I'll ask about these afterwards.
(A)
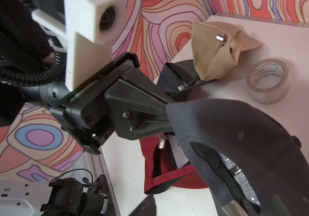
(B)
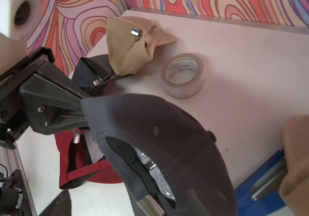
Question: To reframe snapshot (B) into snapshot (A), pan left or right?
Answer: Left

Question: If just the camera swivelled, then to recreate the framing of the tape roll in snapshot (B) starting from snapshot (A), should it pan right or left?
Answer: Right

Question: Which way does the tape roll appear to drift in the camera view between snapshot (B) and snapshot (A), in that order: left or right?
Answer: Right

